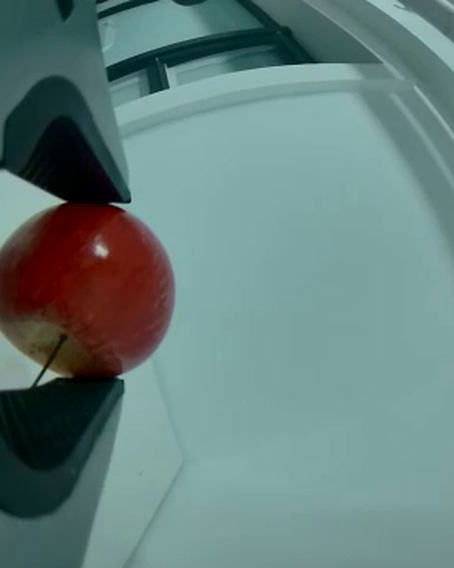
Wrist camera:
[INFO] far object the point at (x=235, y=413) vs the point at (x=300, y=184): The point at (x=300, y=184).
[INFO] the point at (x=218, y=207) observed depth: 57.6 centimetres.
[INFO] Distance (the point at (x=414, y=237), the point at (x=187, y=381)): 68.3 centimetres.
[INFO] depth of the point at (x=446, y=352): 44.2 centimetres.
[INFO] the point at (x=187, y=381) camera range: 51.1 centimetres.
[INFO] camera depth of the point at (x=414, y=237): 50.3 centimetres.
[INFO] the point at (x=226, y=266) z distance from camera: 54.8 centimetres.
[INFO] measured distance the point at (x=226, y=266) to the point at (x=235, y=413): 33.9 centimetres.
